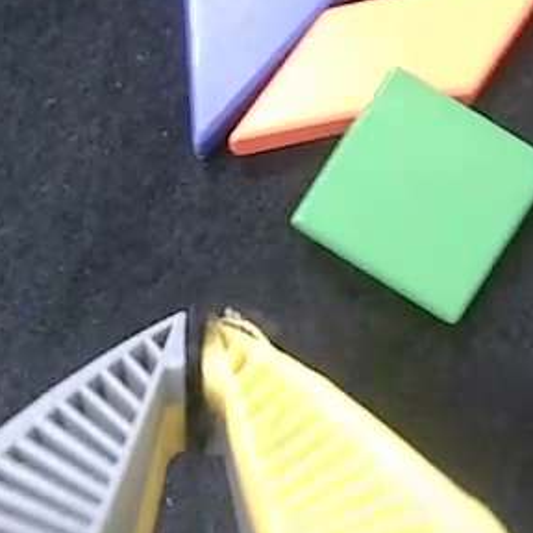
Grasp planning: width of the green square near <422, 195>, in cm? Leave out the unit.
3.5
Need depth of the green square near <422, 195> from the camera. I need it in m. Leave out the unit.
0.151
